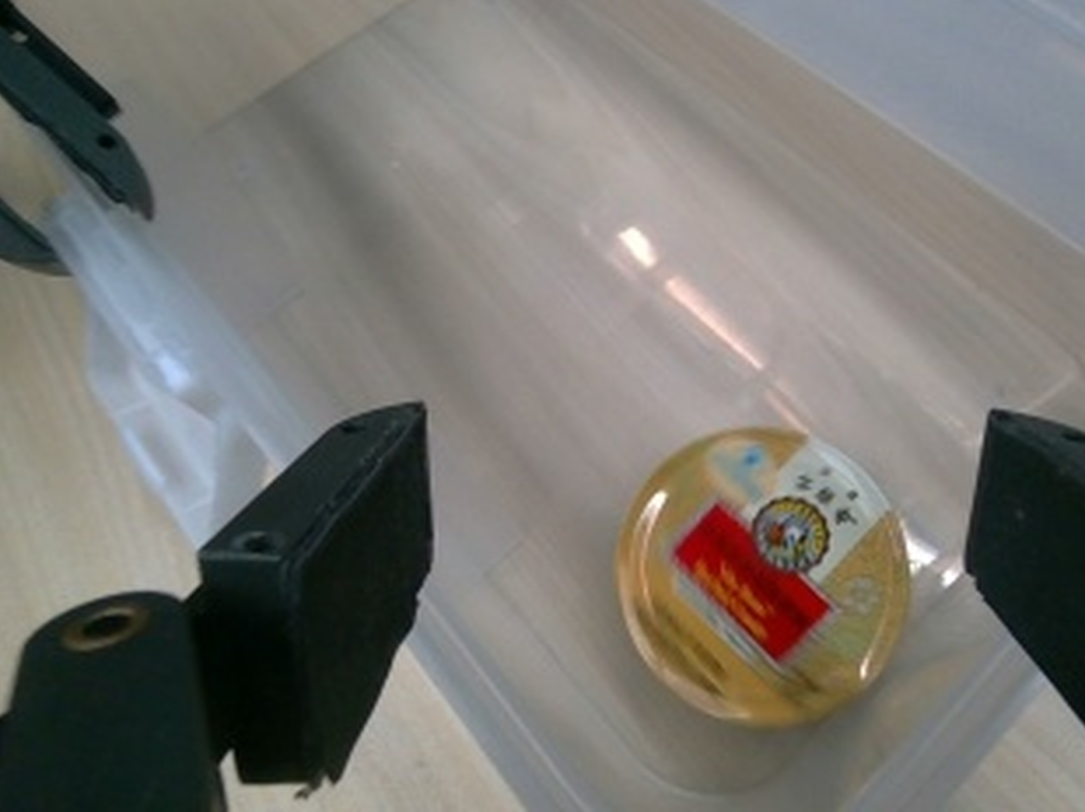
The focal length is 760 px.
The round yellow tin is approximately 70mm in width.
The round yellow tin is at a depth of 180mm.
